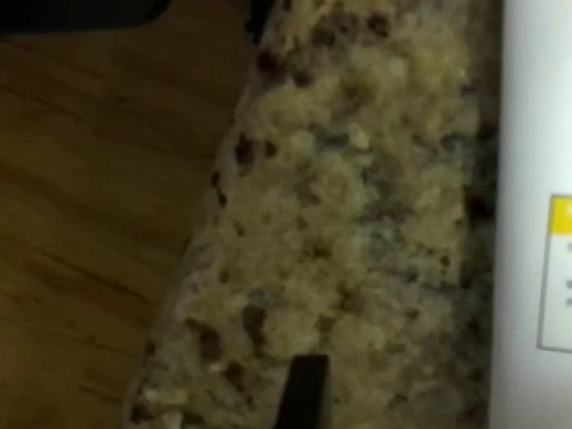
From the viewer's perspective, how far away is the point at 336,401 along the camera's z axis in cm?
18.7

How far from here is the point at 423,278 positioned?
0.17m

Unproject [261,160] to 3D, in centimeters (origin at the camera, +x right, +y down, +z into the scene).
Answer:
(-0.5, -1.1, 17.5)

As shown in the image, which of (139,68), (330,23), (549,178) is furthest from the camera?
(139,68)

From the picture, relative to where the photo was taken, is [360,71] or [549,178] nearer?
[549,178]

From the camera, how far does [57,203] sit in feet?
3.67

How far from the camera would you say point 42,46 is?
1077 mm

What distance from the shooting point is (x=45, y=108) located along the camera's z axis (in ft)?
3.59

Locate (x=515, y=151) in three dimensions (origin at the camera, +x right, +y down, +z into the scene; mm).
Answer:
(42, -12, 146)

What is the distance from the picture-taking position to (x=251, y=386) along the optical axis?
19.0 cm

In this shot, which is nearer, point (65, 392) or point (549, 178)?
point (549, 178)

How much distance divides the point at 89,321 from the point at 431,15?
1051 millimetres

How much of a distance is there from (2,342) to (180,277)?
3.537 ft

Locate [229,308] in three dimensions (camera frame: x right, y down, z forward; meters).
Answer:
(-0.012, 0.021, 0.186)

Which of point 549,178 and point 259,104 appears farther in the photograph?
point 259,104

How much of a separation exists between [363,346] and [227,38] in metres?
0.87

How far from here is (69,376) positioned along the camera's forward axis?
1.18m

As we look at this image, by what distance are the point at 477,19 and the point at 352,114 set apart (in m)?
0.03

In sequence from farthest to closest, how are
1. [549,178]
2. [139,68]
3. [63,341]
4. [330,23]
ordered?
[63,341] > [139,68] > [330,23] > [549,178]

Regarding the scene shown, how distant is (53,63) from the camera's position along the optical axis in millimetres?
1078

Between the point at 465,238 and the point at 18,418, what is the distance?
3.820 ft

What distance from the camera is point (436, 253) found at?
0.563 feet

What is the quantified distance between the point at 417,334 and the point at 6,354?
111.2 cm
